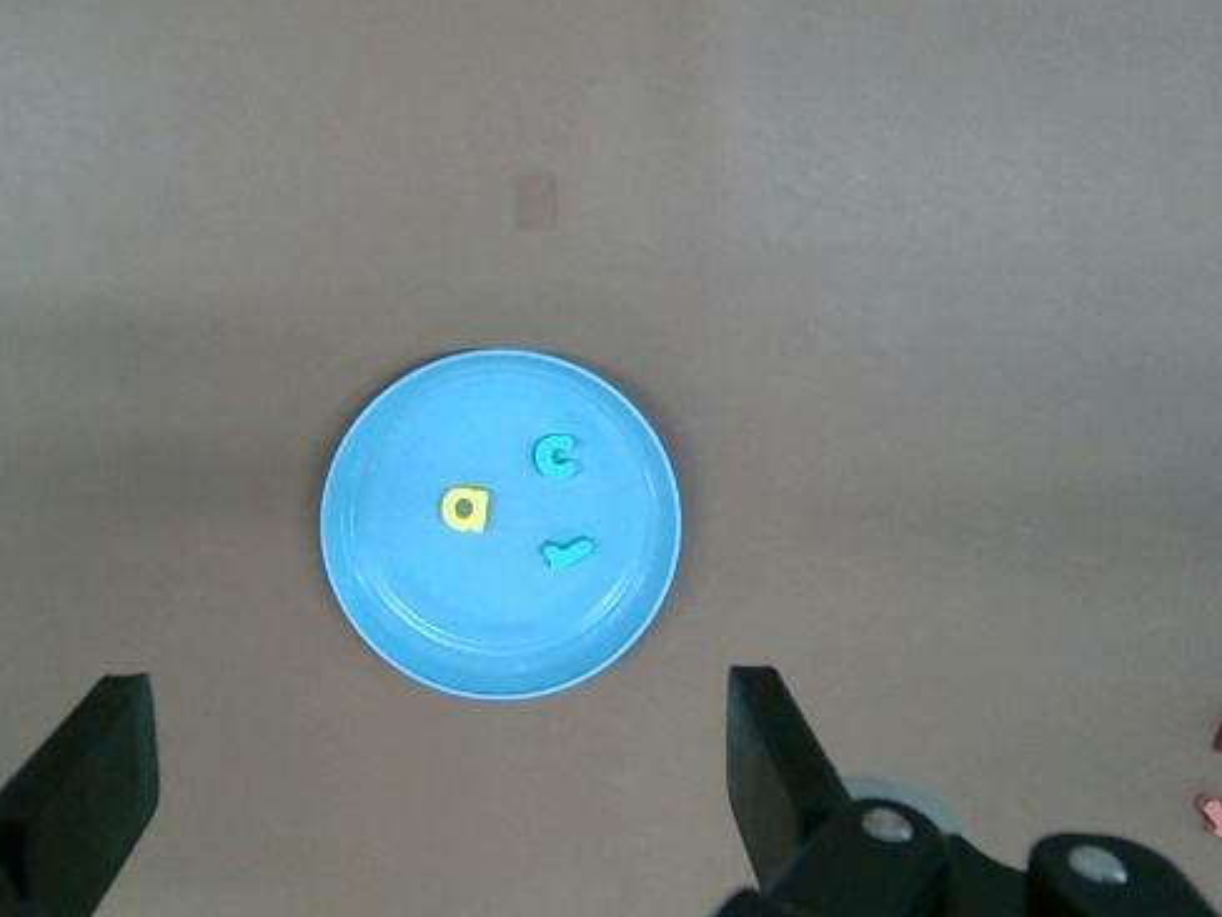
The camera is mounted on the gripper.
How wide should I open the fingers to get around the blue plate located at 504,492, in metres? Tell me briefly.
Side to side, the width of the blue plate located at 504,492 is about 0.199 metres.
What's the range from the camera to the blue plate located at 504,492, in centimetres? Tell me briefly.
The blue plate located at 504,492 sits 55.1 centimetres from the camera.
